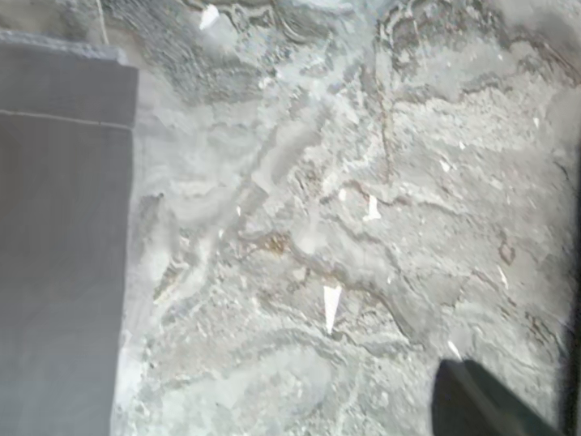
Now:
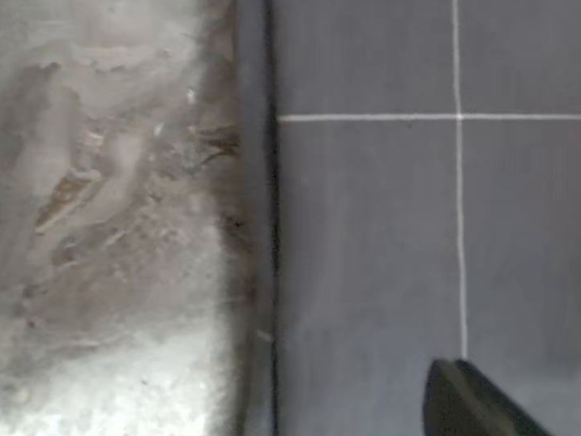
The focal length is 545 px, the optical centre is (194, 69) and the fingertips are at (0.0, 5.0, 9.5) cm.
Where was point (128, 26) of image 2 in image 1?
[202, 167]
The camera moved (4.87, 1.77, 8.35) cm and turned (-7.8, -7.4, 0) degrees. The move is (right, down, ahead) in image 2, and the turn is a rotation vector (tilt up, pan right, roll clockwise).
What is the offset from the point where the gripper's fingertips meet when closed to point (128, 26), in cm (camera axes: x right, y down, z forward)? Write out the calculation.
In image 1: (202, 167)
Lens distortion: small
With the camera's turn undone = (202, 167) rotated by (7.8, 7.4, 0) degrees = (272, 92)
Parallax in x = 272 - 128 = 144 px
Pixels from centre = 272 - 194 = 78 px
Depth = (focal length * move right - pixels from centre * move ahead) / parallax = (545 * 4.87 - 78 * 8.35) / 144 = (2654.15 - 651.3) / 144 = 2002.85 / 144 = 13.9 cm
Right of the camera = (x - centre x) * depth / focal length = (128 - 194) * 13.9 / 545 = -1.7 cm
Down from the camera = (y - centre y) * depth / focal length = (26 - 69) * 13.9 / 545 = -1.1 cm
From the fingertips = (right, down, depth) - fingertips = (-1.7, -1.1, 13.9) - (0.0, 5.0, 9.5) = (-1.7, -6.1, 4.4) cm
Is that point where the fingertips would close? no
